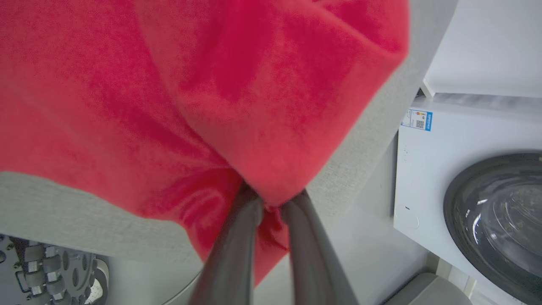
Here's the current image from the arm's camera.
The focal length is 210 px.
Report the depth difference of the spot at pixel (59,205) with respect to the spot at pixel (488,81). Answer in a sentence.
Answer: That's about -18.9 inches.
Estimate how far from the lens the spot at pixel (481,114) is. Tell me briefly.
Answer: Around 23.6 inches.
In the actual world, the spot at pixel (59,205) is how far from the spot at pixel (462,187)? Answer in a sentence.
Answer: The distance is about 39.0 inches.
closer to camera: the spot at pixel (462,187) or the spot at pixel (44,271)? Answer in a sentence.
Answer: That's the spot at pixel (44,271).
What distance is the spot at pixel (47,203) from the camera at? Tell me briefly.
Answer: Roughly 4.7 inches from the viewpoint.
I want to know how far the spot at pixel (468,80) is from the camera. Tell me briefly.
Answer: 25.2 inches from the camera.
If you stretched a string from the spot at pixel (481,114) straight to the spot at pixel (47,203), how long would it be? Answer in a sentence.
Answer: It comes to 36.7 inches.
